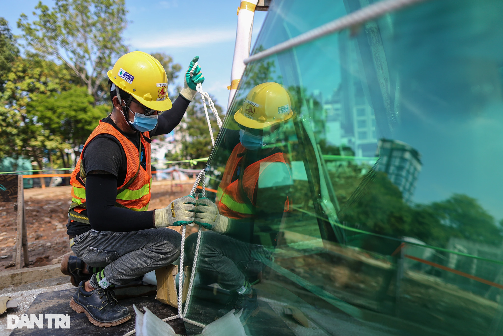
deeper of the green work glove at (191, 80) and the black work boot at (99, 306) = The green work glove.
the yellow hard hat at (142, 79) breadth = 18 cm.
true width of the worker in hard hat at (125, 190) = 50 cm.
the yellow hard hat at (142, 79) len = 29 cm.
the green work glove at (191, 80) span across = 9 cm.
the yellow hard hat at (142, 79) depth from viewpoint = 153 cm.
